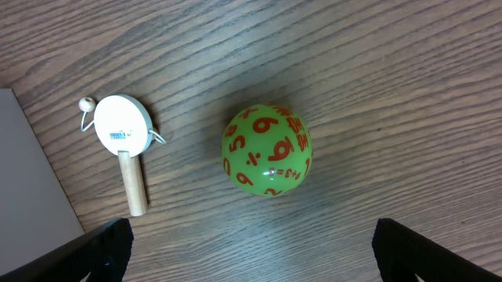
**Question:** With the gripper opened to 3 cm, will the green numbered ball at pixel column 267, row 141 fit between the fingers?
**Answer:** No

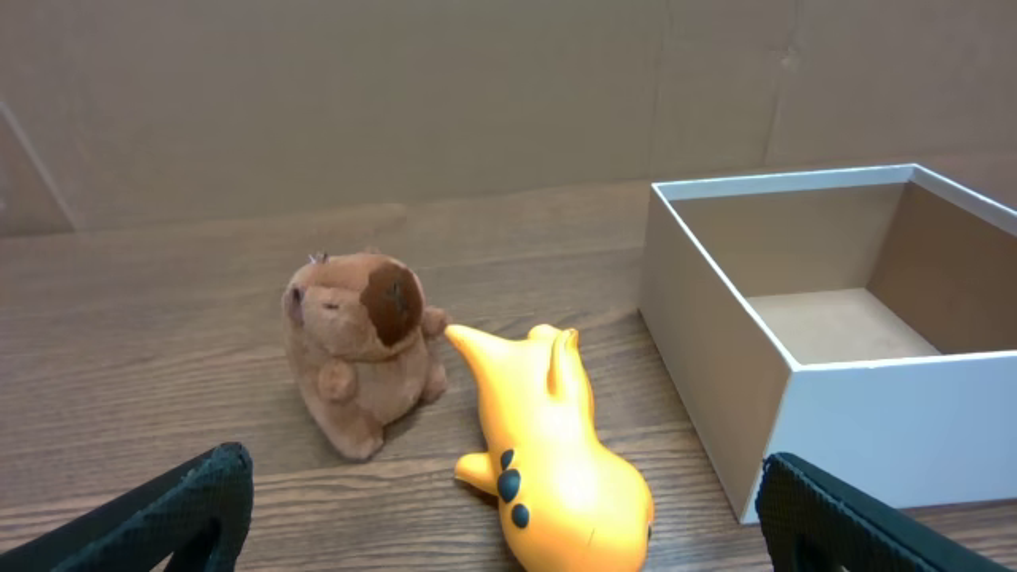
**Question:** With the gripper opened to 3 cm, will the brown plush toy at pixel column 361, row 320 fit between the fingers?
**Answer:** No

